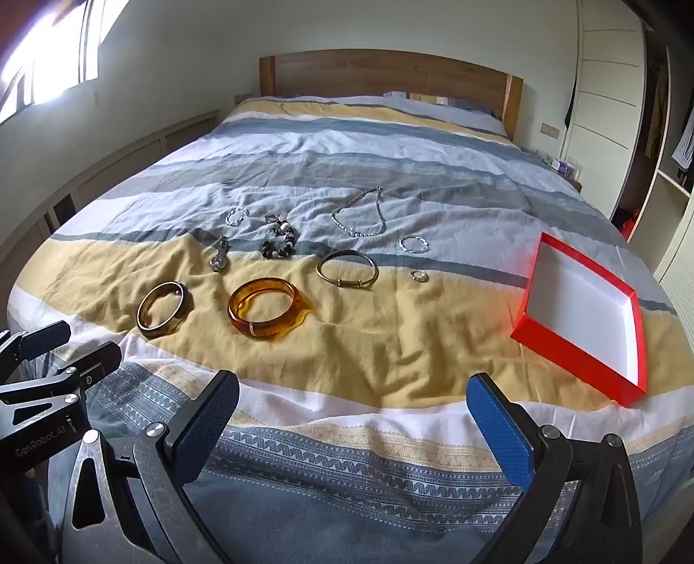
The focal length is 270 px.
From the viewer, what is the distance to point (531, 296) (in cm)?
29.1

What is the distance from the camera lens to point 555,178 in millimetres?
709

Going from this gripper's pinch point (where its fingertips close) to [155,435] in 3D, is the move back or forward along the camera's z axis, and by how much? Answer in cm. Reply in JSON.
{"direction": "back", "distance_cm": 7.4}

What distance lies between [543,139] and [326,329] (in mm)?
2253

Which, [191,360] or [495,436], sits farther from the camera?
[191,360]

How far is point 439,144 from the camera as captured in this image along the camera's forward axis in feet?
2.646

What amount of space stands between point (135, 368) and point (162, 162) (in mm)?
936

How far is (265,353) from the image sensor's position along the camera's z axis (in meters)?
0.213

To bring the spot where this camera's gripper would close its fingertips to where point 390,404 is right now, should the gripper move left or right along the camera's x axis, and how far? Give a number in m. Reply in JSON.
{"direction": "right", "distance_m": 0.029}

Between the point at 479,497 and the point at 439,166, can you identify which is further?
the point at 439,166

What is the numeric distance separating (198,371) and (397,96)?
6.056ft

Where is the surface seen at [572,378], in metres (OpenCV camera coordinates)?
(0.237, 0.089, 0.206)

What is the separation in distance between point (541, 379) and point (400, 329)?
0.509 ft

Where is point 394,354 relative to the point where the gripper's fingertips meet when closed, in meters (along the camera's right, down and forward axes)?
(0.035, 0.014, 0.097)

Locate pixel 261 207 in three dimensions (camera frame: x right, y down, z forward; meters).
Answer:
(-0.152, -0.147, 0.409)

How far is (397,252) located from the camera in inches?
13.34

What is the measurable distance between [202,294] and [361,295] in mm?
176

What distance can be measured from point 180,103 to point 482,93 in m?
2.092

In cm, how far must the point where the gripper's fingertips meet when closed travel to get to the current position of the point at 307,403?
8.6

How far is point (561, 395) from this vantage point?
193mm

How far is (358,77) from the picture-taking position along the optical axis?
1.359 metres

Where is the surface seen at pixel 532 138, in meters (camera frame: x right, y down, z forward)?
(1.362, -1.196, 1.428)

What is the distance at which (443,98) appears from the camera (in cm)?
132.8

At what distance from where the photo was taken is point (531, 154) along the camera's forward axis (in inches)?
37.94

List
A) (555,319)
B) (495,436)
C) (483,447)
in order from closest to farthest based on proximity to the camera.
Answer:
1. (495,436)
2. (483,447)
3. (555,319)

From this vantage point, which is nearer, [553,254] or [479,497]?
[479,497]

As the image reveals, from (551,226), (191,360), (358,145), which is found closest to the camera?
(191,360)
